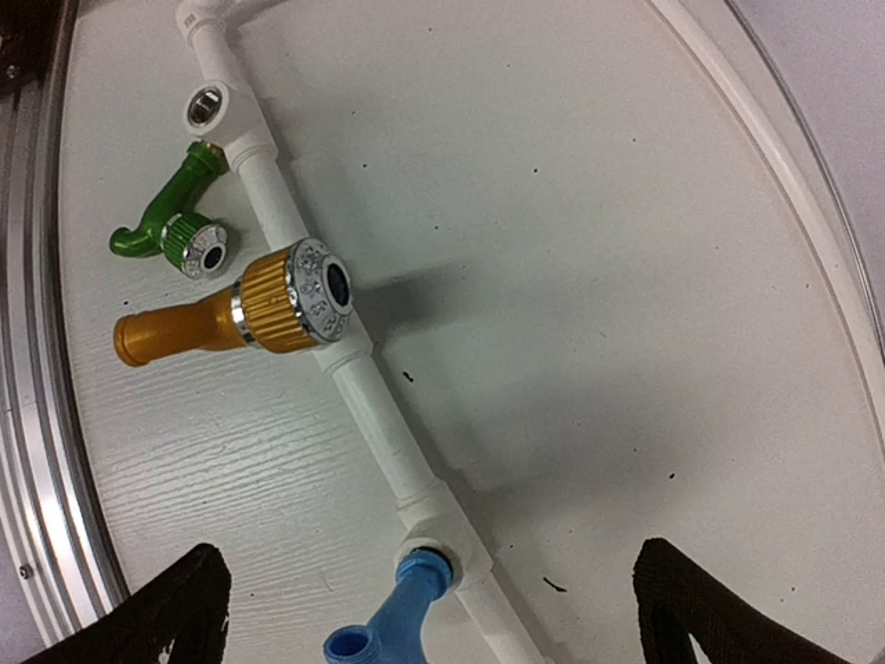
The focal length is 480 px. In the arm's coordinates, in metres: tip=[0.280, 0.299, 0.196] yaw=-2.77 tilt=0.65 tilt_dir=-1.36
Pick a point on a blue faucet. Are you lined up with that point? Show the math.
Blue faucet: at (389, 639)
Spot straight below the gripper: (402, 477)
Error right in the image ≈ -0.011 m
Error up in the image ≈ -0.045 m
Image right, in the arm's axes = (cos(yaw), sin(yaw)) = (cos(-2.77), sin(-2.77)) = (-0.932, -0.363)
Image up, in the arm's axes = (-sin(yaw), cos(yaw)) = (0.363, -0.932)
Move = error right × image right + error up × image up = -0.011 × (-0.932, -0.363) + (-0.045) × (0.363, -0.932) = (-0.006, 0.046) m
Target = tip + move = (0.280, 0.299) + (-0.006, 0.046) = (0.274, 0.345) m
Distance to move = √((-0.006)² + 0.046²) = 0.046 m
Lined up (within 0.02 m)? 0.046 ≥ 0.02, so no
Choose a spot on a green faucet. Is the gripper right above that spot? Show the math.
Green faucet: at (191, 241)
Spot straight below the gripper: (402, 477)
Error right in the image ≈ -0.131 m
Error up in the image ≈ 0.138 m
Image right, in the arm's axes = (cos(yaw), sin(yaw)) = (cos(-2.77), sin(-2.77)) = (-0.932, -0.363)
Image up, in the arm's axes = (-sin(yaw), cos(yaw)) = (0.363, -0.932)
Move = error right × image right + error up × image up = -0.131 × (-0.932, -0.363) + 0.138 × (0.363, -0.932) = (0.172, -0.081) m
Target = tip + move = (0.280, 0.299) + (0.172, -0.081) = (0.452, 0.218) m
Distance to move = √(0.172² + (-0.081)²) = 0.190 m
Lined up (within 0.02 m)? 0.190 ≥ 0.02, so no
